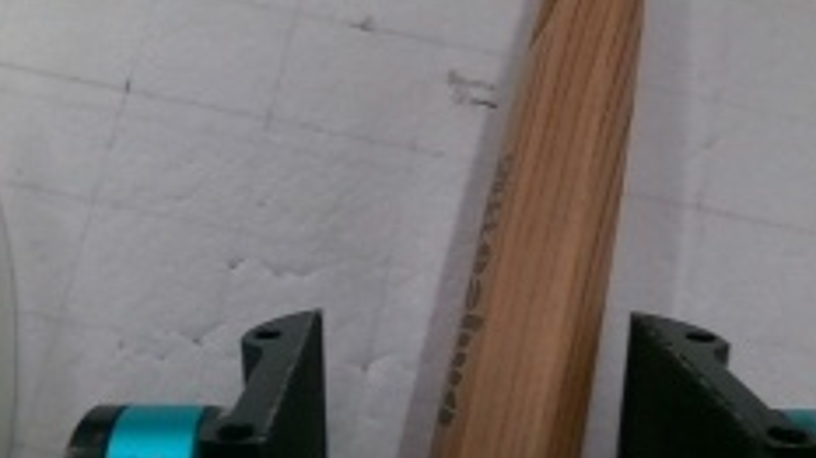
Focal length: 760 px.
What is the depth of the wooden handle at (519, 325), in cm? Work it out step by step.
Physical size: about 1.8 cm
Endpoints: (462, 315), (600, 340)
Size in the image = sqrt((600 - 462)^2 + (340 - 315)^2) = 140 px
Depth = focal length * physical size / size in the image = 760 * 1.8 / 140 = 9.8 cm
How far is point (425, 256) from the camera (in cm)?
12.0
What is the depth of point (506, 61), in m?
0.126
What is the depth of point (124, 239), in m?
0.119
